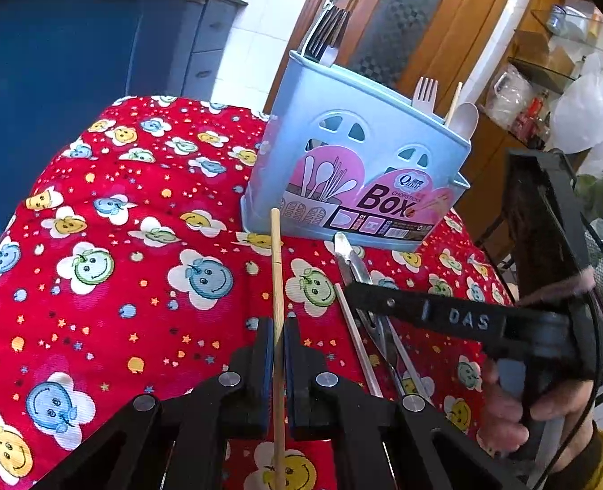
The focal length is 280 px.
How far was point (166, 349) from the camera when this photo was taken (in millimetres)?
127

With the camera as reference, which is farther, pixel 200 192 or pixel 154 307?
pixel 200 192

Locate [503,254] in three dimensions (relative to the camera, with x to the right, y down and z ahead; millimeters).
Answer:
(648, 24, 709)

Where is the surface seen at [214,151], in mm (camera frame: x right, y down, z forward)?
(-96, -106, 287)

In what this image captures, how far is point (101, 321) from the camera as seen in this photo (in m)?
0.116

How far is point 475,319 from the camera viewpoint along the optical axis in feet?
0.341

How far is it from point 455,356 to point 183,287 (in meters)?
0.229

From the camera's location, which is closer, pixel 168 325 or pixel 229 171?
pixel 168 325

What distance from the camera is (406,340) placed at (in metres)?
0.200

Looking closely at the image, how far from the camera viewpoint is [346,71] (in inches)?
7.33

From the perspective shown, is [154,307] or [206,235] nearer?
[154,307]

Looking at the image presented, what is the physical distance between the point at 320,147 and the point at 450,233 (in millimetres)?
305

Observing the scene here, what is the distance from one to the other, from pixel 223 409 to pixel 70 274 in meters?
0.133

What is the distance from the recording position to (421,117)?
0.516 ft

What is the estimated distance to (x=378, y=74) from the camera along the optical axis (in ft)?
3.749

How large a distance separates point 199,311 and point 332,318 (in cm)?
8.8

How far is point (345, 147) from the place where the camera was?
16.9 centimetres

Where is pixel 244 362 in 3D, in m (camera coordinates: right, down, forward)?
(-0.018, 0.039, 0.085)

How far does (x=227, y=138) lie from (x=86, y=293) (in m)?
0.258

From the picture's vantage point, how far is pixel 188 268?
0.158m

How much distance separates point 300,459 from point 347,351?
78 mm

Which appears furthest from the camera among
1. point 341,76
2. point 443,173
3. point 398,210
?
point 398,210

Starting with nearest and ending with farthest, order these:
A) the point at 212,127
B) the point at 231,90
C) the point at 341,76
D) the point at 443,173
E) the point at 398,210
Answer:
the point at 341,76 < the point at 443,173 < the point at 398,210 < the point at 212,127 < the point at 231,90
